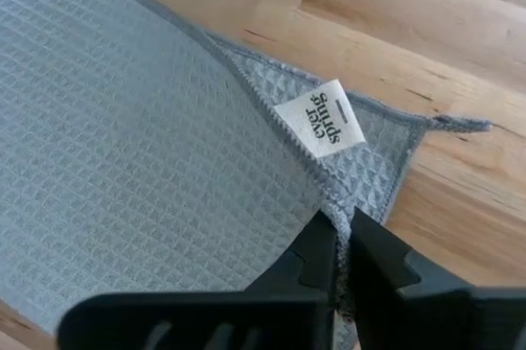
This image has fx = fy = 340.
what is distance of the white tag at 324,119 to the camera
In metres, please. Roughly is fine. Answer in a sentence.
The white tag at 324,119 sits about 0.17 meters away.

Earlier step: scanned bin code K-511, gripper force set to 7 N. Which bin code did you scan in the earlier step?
K-511

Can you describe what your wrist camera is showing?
A black gripper is holding the edge of a grey waffle-textured cloth with a small label, lying on a wooden surface.

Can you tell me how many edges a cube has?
12 edges

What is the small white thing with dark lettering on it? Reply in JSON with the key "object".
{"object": "fabric label"}

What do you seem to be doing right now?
I seem to be handling a cloth, perhaps to fold or move it.

Can I get the width of the white tag at 324,119 in metres? Roughly is fine. Tell me briefly.
Probably around 0.03 meters.

